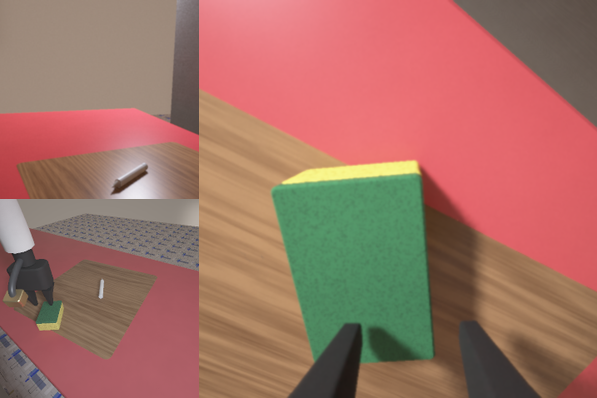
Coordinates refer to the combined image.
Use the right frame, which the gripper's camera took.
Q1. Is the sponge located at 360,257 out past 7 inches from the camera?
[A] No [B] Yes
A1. A

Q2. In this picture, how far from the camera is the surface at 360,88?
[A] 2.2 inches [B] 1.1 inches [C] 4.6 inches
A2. C

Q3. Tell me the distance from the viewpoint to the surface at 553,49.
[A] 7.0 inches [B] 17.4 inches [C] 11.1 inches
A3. B

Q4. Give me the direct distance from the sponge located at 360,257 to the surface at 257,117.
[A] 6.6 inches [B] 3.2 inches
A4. B

